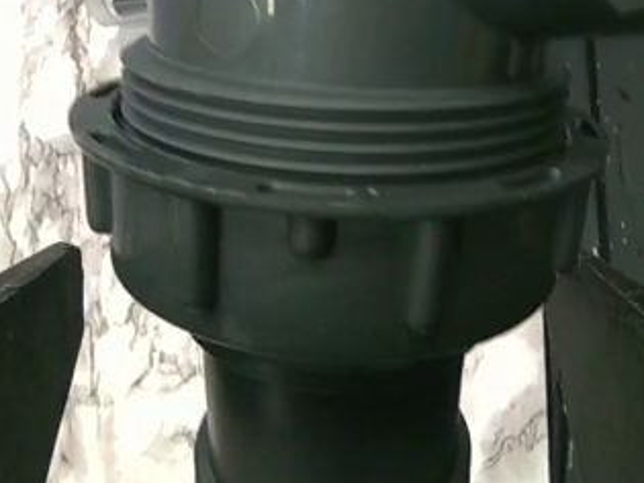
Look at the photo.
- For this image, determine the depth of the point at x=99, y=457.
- Roughly 0.499 m from the viewpoint.
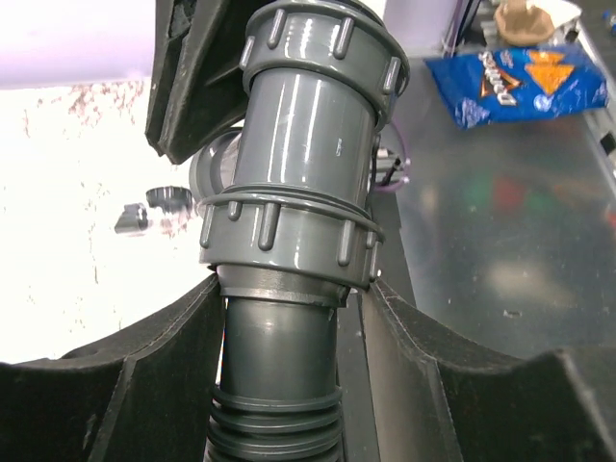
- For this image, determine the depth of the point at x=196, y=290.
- Roughly 0.125 m from the viewpoint.
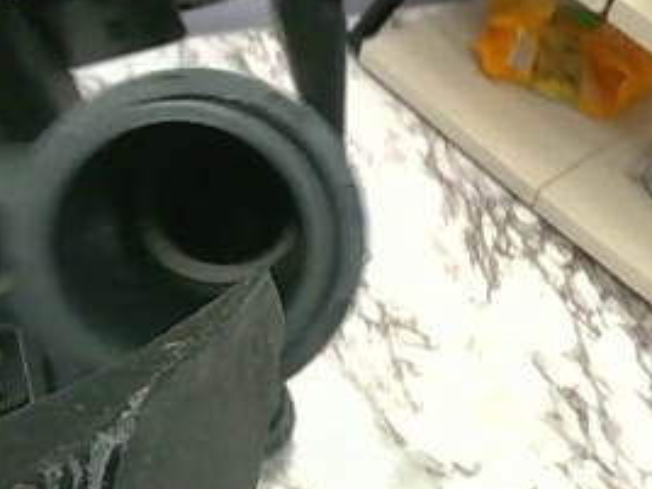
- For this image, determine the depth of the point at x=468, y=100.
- Roughly 0.867 m from the viewpoint.
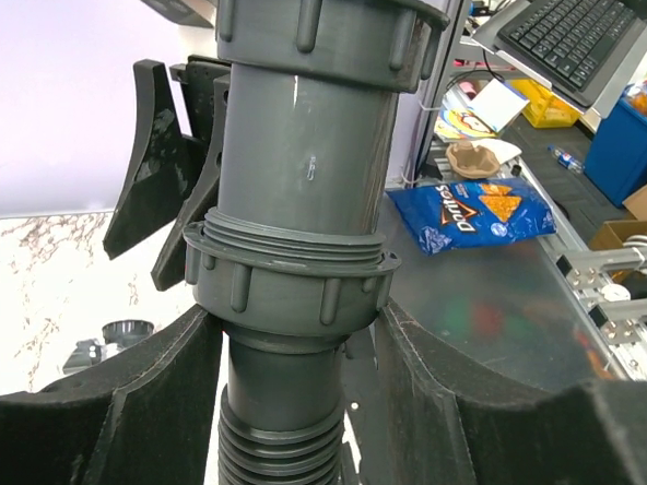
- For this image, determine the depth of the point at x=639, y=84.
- Roughly 1.969 m from the viewpoint.
